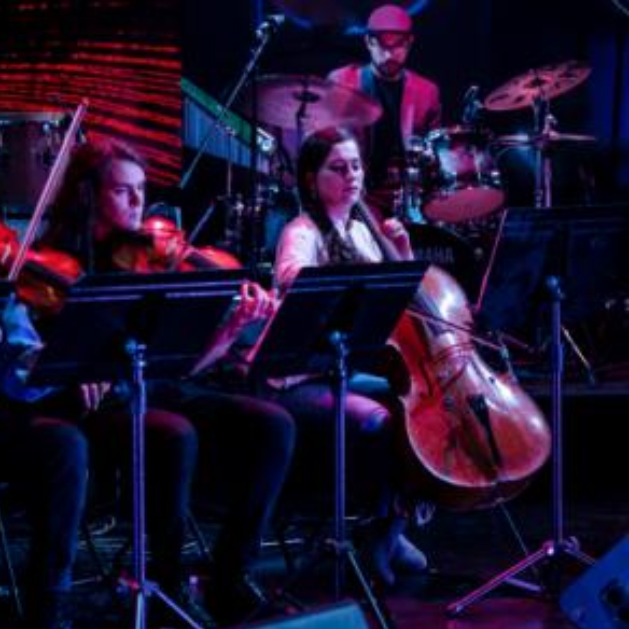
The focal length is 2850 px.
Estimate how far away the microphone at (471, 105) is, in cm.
1642.7
